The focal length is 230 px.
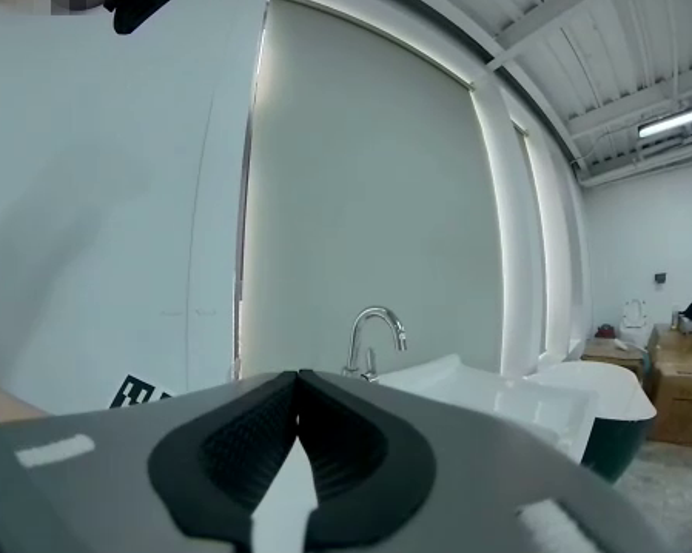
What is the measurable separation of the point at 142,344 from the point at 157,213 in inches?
10.97

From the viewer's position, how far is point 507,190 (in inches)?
53.97

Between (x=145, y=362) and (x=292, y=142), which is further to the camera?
(x=292, y=142)

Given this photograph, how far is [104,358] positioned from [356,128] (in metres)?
1.087

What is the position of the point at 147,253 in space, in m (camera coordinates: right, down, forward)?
(-0.397, -0.041, 0.359)

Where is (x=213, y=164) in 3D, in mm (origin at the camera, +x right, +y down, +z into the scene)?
(-291, -255, 428)

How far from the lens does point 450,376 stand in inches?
29.92

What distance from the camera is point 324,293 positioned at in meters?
0.736

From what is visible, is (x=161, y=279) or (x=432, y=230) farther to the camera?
(x=432, y=230)

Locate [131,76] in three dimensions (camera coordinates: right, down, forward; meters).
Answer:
(-0.522, -0.517, 0.305)

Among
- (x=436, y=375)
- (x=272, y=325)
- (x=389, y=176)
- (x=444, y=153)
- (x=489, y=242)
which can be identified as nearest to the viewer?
(x=272, y=325)

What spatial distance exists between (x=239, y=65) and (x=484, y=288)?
1.467m

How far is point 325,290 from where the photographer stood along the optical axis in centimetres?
74.0

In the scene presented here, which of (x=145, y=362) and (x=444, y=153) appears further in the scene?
(x=444, y=153)

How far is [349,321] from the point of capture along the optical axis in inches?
30.65

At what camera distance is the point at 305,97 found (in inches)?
28.80

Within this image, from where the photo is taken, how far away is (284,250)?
67.5cm

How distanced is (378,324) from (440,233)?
52.3 cm

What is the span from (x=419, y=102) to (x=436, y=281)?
37.59 inches

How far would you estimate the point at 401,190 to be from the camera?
3.071 ft

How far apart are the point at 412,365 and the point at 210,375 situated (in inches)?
29.85

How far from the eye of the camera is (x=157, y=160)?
1.195ft

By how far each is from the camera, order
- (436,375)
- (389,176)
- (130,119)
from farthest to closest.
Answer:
1. (389,176)
2. (436,375)
3. (130,119)
